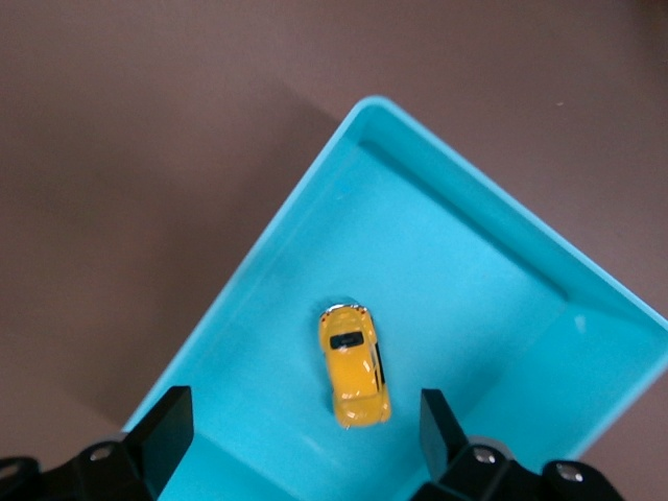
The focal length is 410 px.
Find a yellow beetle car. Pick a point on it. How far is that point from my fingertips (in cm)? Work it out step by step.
Where the fingertips would meet: pixel (309, 399), depth ~ 16.4 cm
Yellow beetle car: pixel (349, 343), depth ~ 30.5 cm
Ahead = object depth - fingertip depth = 30.5 - 16.4 = 14.1 cm
Right of the fingertips ~ 2.0 cm
Down from the fingertips ~ 0.9 cm
Straight-line distance = sqrt(ahead**2 + right**2 + down**2) = sqrt(14.1**2 + 2.0**2 + 0.9**2) = 14.3 cm
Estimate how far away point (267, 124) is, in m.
0.315
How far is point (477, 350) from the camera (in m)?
0.341
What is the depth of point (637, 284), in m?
0.329
